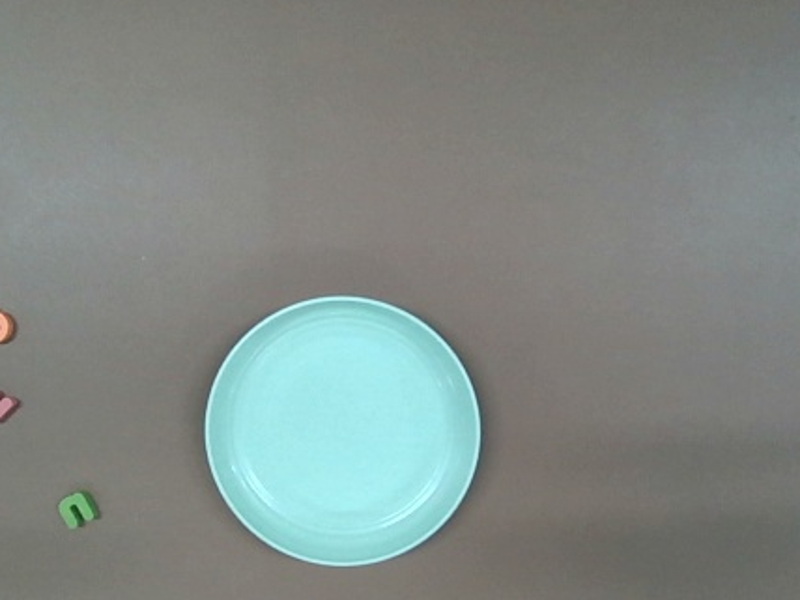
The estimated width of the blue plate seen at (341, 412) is 7.8 inches.
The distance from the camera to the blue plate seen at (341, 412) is 21.3 inches.
